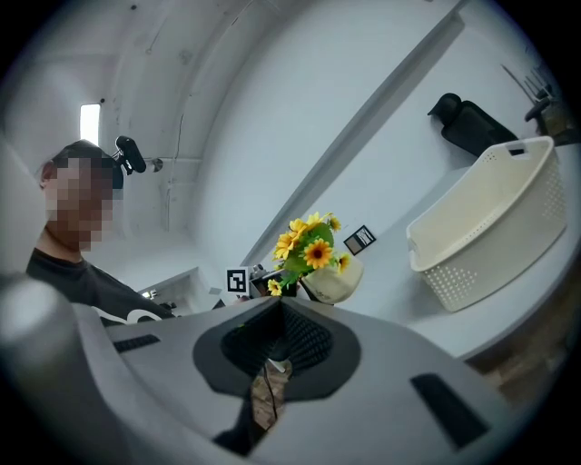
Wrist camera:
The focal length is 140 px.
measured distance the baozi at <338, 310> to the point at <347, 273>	no baozi in view
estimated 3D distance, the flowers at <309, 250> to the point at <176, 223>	3.10 meters
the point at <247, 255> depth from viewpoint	1.67 meters
